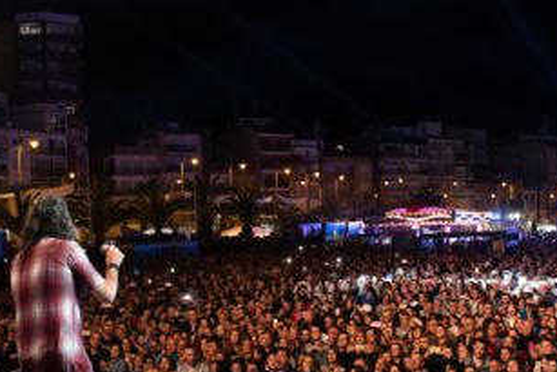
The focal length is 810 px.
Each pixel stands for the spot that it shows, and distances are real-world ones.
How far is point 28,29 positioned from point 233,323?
5566 centimetres

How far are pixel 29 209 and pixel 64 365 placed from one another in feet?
2.37

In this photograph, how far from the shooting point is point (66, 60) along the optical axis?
61.9 metres

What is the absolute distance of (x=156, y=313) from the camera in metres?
12.1

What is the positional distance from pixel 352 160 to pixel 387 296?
65.4m

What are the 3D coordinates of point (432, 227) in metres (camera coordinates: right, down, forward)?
(9.76, 2.67, 51.26)

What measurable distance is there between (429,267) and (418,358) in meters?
13.6

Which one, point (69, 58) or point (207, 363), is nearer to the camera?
point (207, 363)

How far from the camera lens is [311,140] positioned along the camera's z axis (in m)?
75.0

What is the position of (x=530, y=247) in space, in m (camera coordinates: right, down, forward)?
(8.92, 2.20, 28.66)

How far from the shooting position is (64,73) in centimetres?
6164

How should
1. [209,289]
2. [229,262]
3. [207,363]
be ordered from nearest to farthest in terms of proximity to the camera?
[207,363]
[209,289]
[229,262]

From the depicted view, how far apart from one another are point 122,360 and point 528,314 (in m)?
5.58

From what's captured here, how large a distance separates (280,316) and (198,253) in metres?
17.0

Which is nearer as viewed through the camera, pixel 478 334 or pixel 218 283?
pixel 478 334

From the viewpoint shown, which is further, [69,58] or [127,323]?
[69,58]

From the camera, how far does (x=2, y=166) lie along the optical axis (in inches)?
2053

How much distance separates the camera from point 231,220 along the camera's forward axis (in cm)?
5032

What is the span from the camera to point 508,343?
26.9 feet

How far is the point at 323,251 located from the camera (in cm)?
2737

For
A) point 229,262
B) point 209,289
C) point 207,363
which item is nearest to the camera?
point 207,363

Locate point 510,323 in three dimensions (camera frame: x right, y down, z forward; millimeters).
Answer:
(3092, 1841, 10733)

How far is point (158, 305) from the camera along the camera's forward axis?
44.1 ft
